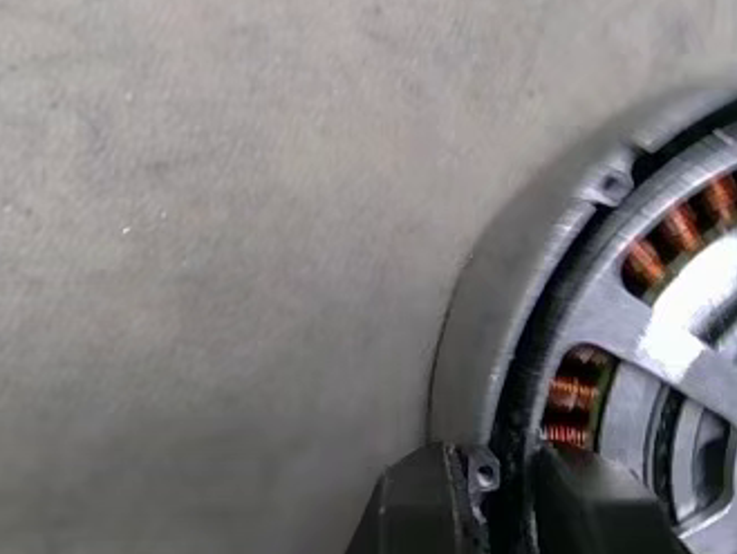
The camera is separated from the point at 415,483 by 8.2 cm.
The vector from the point at 552,268 to the point at 415,483 has a length of 3.2 cm.
The actual distance between the point at 686,472 and the point at 285,167 is close to 6.0 cm.
The point at 404,158 is at a depth of 10.9 cm.
The z-distance from the camera to the point at 119,54 is 9.4 cm.
From where the picture was taken, the point at 552,268 is about 10.1 cm away.
